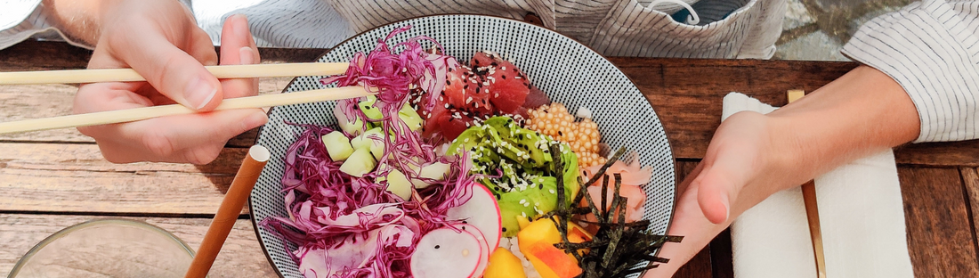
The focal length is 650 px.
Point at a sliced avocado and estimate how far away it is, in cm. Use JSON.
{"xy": [518, 168], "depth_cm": 30.8}
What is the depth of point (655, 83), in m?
0.340
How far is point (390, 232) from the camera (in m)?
0.281
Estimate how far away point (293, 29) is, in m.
0.414
